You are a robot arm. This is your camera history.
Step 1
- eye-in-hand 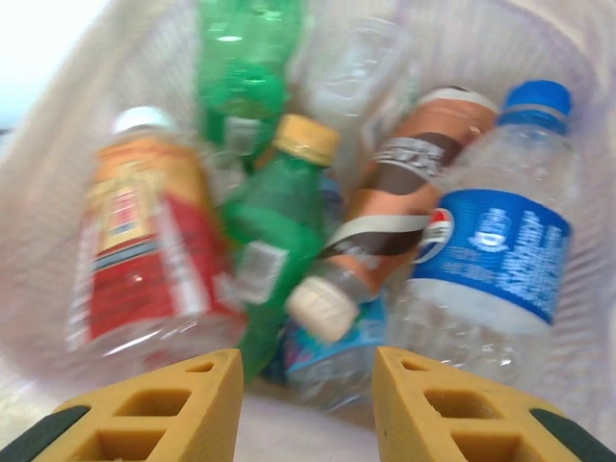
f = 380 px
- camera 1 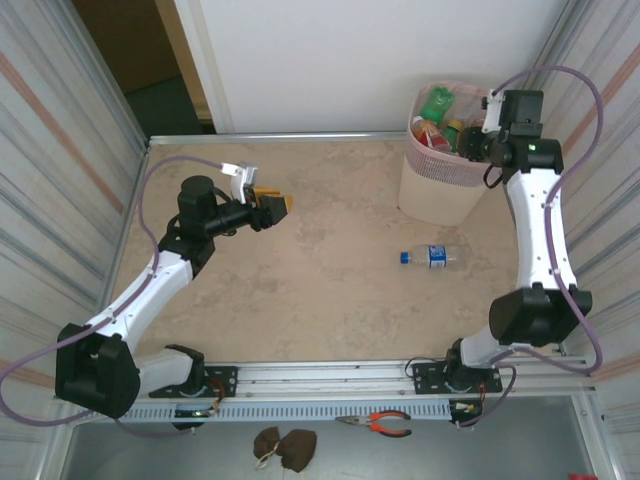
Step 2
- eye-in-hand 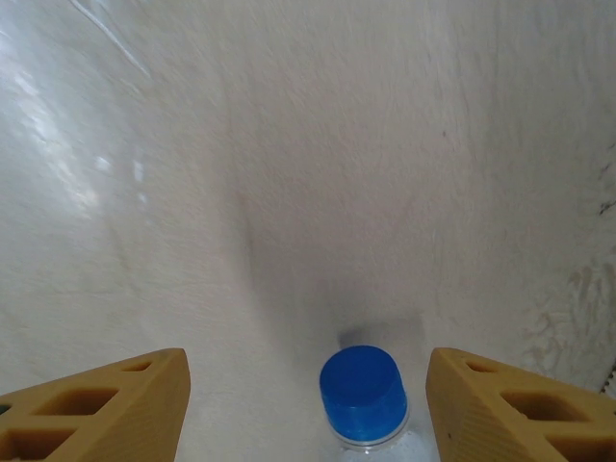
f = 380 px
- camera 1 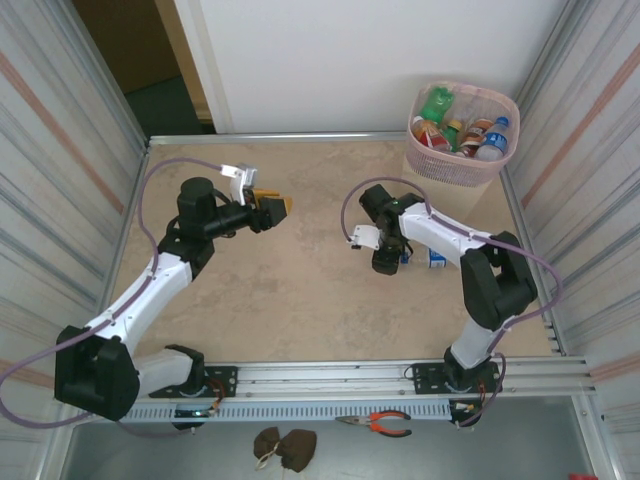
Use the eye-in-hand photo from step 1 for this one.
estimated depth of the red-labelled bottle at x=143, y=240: 14 cm.
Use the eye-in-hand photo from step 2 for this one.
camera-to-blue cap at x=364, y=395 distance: 13 cm.
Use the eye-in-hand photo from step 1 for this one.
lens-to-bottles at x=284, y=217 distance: 19 cm.
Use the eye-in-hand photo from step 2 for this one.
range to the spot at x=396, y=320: 16 cm.
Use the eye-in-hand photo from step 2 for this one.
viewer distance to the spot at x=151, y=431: 7 cm.
